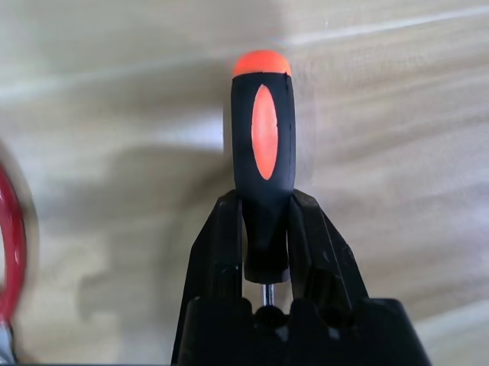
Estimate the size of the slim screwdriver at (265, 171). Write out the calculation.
True span ≈ 8.5 cm
Opposite edges: (260, 50), (270, 284)
Span in the image = sqrt((270 - 260)^2 + (284 - 50)^2) = 234 px
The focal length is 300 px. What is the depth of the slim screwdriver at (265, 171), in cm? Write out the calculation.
Depth = focal length * true span / span in the image = 300 * 8.5 / 234 = 10.9 cm
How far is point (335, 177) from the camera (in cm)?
13.1
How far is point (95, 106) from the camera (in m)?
0.117
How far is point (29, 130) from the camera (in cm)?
11.3
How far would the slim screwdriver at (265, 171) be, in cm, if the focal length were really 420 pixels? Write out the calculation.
Depth = focal length * true span / span in the image = 420 * 8.5 / 234 = 15.3 cm
